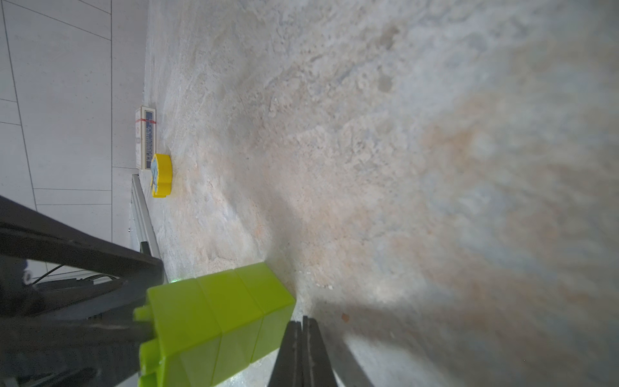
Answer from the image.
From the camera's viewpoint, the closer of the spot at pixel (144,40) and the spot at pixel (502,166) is the spot at pixel (502,166).
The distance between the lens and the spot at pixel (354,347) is 8.6 centimetres.
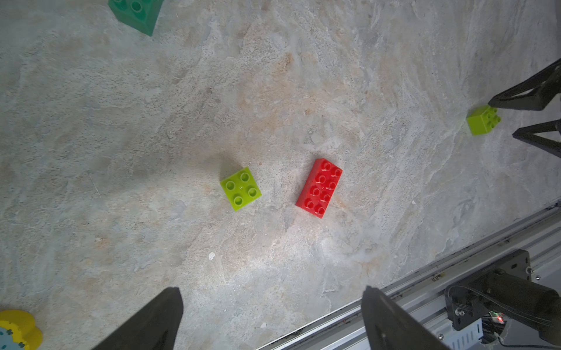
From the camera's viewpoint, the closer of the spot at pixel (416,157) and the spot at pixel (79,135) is the spot at pixel (79,135).
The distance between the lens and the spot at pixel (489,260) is 33.9 centimetres.
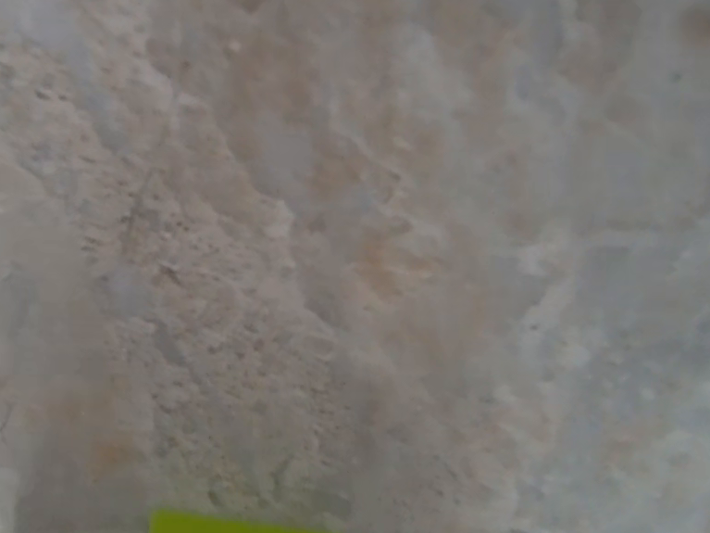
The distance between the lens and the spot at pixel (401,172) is 9.9 centimetres.
